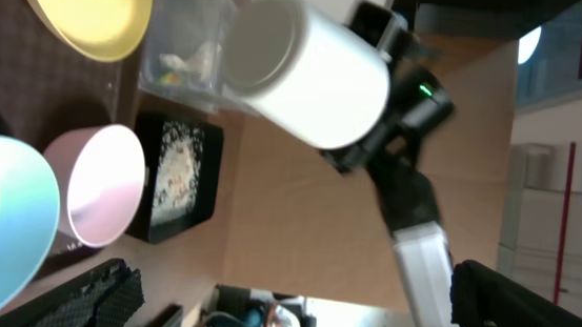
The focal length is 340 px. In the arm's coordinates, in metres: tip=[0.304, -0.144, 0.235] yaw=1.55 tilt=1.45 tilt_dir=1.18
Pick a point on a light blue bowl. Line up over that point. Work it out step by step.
Light blue bowl: at (3, 188)
Spot straight below the gripper: left of the picture
Error right in the picture ≈ 0.086 m
Error up in the picture ≈ -0.113 m
Picture right, in the arm's axes = (cos(yaw), sin(yaw)) = (cos(1.55), sin(1.55)) = (0.021, 1.000)
Picture up, in the arm's axes = (-sin(yaw), cos(yaw)) = (-1.000, 0.021)
Move = error right × picture right + error up × picture up = 0.086 × (0.021, 1.000) + (-0.113) × (-1.000, 0.021) = (0.115, 0.084) m
New position = tip + move = (0.304, -0.144) + (0.115, 0.084) = (0.419, -0.060) m
Length of the move = √(0.115² + 0.084²) = 0.142 m
Lined up before the move (within 0.02 m)? 0.142 ≥ 0.02, so no
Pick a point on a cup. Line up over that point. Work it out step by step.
Cup: at (94, 157)
Spot straight below the gripper: left of the picture
Error right in the picture ≈ 0.175 m
Error up in the picture ≈ -0.171 m
Picture right, in the arm's axes = (cos(yaw), sin(yaw)) = (cos(1.55), sin(1.55)) = (0.021, 1.000)
Picture up, in the arm's axes = (-sin(yaw), cos(yaw)) = (-1.000, 0.021)
Move = error right × picture right + error up × picture up = 0.175 × (0.021, 1.000) + (-0.171) × (-1.000, 0.021) = (0.175, 0.171) m
New position = tip + move = (0.304, -0.144) + (0.175, 0.171) = (0.479, 0.027) m
Length of the move = √(0.175² + 0.171²) = 0.245 m
Lined up before the move (within 0.02 m)? 0.245 ≥ 0.02, so no
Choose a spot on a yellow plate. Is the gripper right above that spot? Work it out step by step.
Yellow plate: at (89, 2)
Spot straight below the gripper: left of the picture
Error right in the picture ≈ 0.273 m
Error up in the picture ≈ -0.051 m
Picture right, in the arm's axes = (cos(yaw), sin(yaw)) = (cos(1.55), sin(1.55)) = (0.021, 1.000)
Picture up, in the arm's axes = (-sin(yaw), cos(yaw)) = (-1.000, 0.021)
Move = error right × picture right + error up × picture up = 0.273 × (0.021, 1.000) + (-0.051) × (-1.000, 0.021) = (0.057, 0.272) m
New position = tip + move = (0.304, -0.144) + (0.057, 0.272) = (0.361, 0.128) m
Length of the move = √(0.057² + 0.272²) = 0.278 m
Lined up (within 0.02 m)? 0.278 ≥ 0.02, so no
